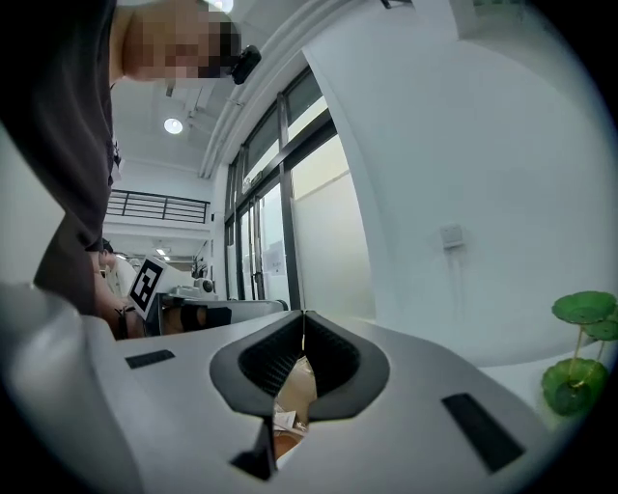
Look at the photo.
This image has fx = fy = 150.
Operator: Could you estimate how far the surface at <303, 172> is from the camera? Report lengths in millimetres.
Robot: Approximately 1626 mm
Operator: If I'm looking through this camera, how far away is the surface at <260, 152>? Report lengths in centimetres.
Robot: Approximately 262.2 cm
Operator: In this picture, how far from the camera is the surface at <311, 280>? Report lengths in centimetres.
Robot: Approximately 142.8 cm
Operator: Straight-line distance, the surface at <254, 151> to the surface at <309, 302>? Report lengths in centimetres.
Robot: Approximately 323.9 cm
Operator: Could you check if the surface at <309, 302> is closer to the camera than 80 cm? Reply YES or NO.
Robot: NO
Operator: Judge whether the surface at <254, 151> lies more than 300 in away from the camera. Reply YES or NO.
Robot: NO
